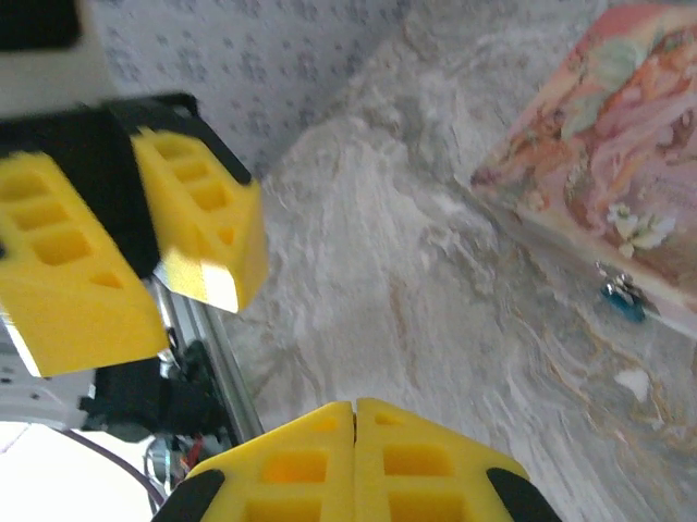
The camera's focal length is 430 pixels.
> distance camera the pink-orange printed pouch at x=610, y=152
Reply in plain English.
The depth of the pink-orange printed pouch at x=610, y=152 is 27.4 cm.
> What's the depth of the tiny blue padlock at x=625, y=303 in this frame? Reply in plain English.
Judging by eye, the tiny blue padlock at x=625, y=303 is 27.7 cm from the camera.
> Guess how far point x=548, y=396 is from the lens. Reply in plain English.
From the lens, point x=548, y=396 is about 31.5 cm away.
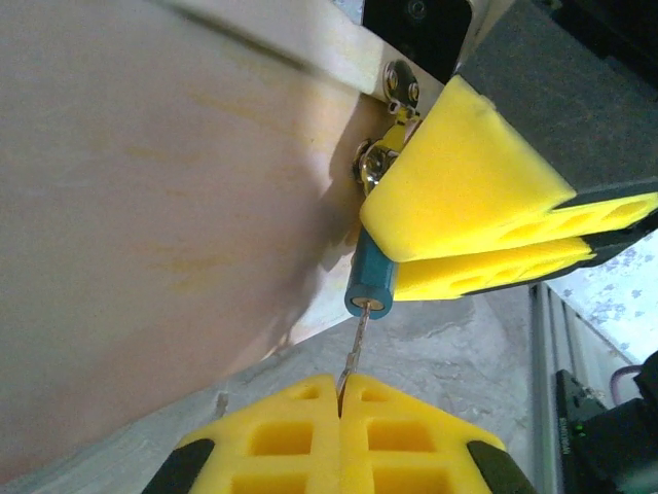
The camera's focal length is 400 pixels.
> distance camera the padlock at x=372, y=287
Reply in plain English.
The depth of the padlock at x=372, y=287 is 8.2 cm.
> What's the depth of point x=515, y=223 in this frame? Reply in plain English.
Judging by eye, point x=515, y=223 is 6.6 cm from the camera.
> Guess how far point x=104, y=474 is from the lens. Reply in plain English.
From the lens, point x=104, y=474 is about 15.1 cm away.
